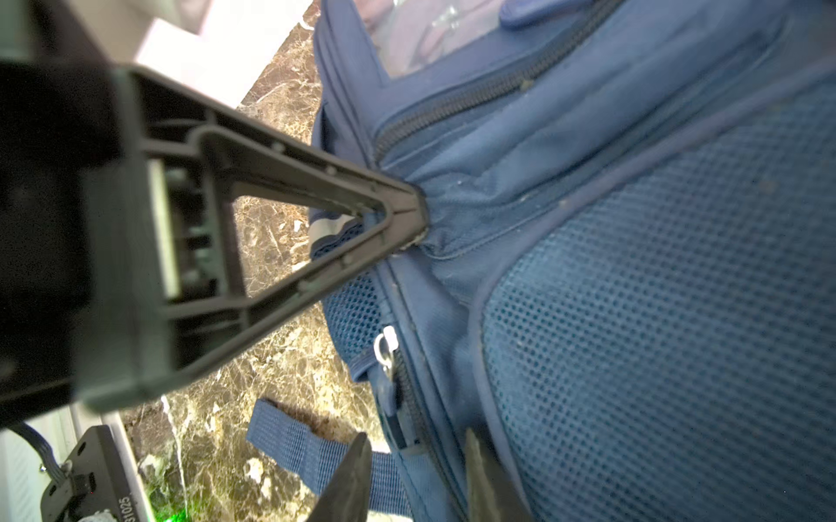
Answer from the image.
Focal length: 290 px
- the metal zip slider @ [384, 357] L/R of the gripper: left
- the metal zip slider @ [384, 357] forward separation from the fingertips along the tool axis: 2 cm
